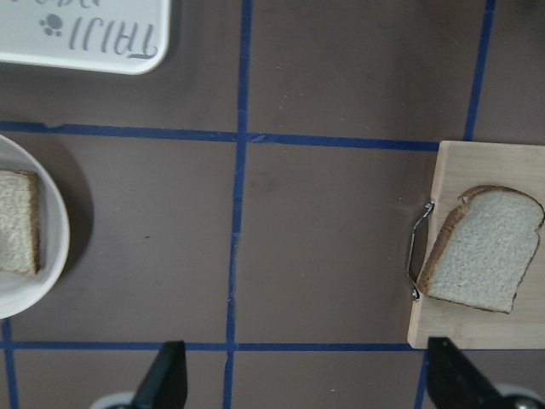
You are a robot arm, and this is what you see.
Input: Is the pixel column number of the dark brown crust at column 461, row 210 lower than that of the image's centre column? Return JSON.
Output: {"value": "no"}
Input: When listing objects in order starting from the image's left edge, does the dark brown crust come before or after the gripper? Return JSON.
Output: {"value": "after"}
